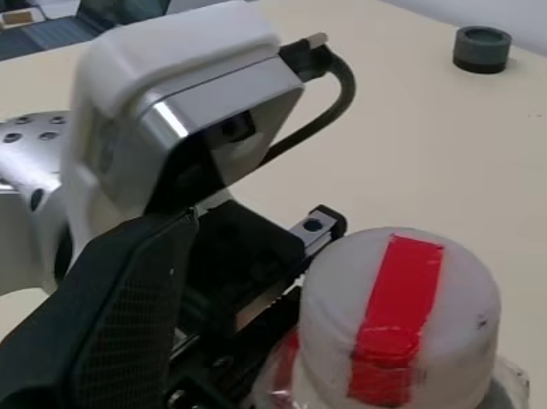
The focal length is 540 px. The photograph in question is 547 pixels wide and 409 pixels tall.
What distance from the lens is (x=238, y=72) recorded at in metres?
0.12

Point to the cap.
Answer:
(400, 322)

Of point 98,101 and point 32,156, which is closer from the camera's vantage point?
point 98,101

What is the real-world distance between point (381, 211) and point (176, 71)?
0.29 metres

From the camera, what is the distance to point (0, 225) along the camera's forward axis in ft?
0.65

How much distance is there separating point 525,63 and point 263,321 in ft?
1.84

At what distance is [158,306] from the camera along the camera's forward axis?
8.3cm

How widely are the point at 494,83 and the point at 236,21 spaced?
0.50 meters

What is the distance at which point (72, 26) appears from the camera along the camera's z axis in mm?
980

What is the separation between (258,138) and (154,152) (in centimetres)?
3.1

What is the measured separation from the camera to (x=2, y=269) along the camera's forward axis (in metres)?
0.21

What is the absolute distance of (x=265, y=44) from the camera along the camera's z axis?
5.03 inches

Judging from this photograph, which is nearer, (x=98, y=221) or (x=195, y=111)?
(x=195, y=111)

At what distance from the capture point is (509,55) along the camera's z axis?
608 mm

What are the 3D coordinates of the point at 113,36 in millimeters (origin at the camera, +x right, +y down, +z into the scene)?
(-34, -36, 115)

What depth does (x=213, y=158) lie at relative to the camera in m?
0.13

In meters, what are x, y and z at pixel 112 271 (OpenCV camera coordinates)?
(-0.021, 0.009, 0.074)

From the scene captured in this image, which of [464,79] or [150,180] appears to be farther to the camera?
[464,79]
